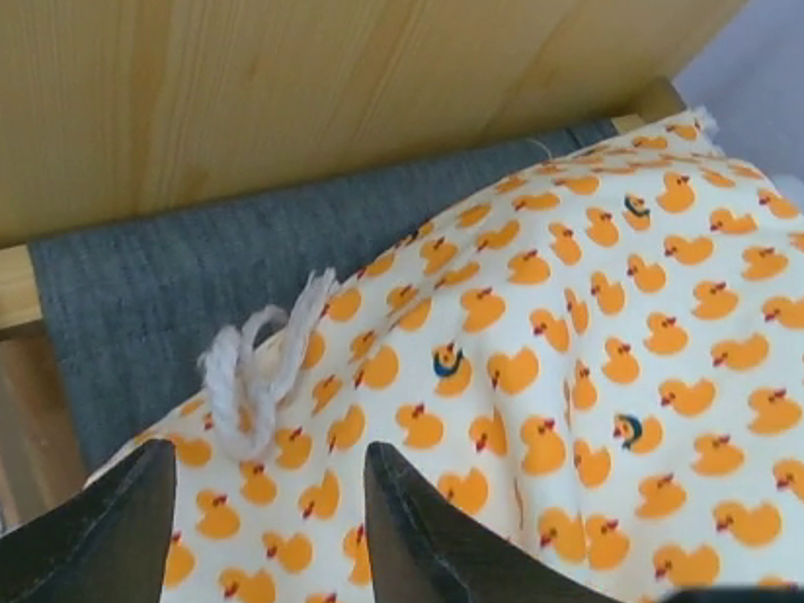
Input: how far left-right is the duck fabric at [611, 348] relative to the hand
(Unit: meters)
Output: Right 0.109 m
Input: How far forward must the end effector still travel before its fingertips draw level with the duck fabric at [611, 348], in meters?
Output: Approx. 0.084 m
Input: Please report the left/right offset of the headboard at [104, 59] from the gripper. (Unit: meters)
Output: Left 0.053 m
Input: Suppose you drive the end effector forward by 0.2 m. Would you still come up short of the headboard? True or false?
Output: False
